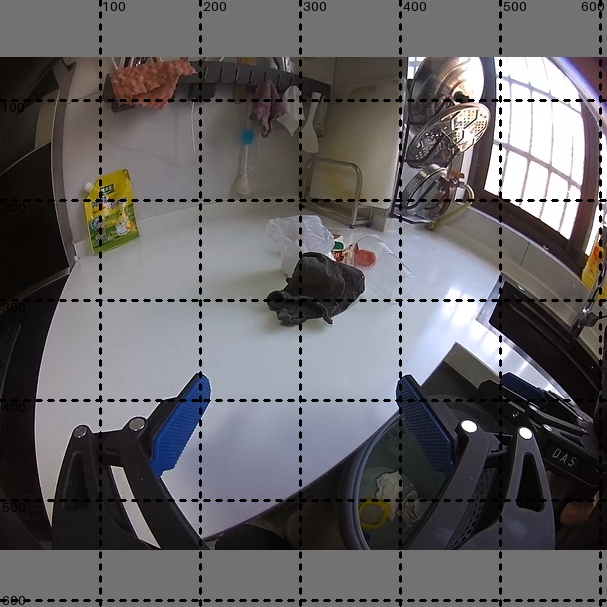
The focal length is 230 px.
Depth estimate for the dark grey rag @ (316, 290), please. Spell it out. Two hundred seventy-five millimetres.
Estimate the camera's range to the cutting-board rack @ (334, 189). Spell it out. Five hundred sixty-eight millimetres.
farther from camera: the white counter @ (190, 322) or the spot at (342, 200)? The spot at (342, 200).
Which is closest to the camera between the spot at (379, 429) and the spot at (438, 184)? The spot at (379, 429).
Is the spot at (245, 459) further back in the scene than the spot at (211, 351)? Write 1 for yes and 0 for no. 0
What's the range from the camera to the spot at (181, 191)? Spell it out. Four hundred fifty-nine millimetres.
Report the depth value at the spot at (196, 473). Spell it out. One hundred nineteen millimetres.
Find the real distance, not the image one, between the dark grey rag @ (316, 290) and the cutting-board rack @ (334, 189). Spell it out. Four hundred twenty-nine millimetres.
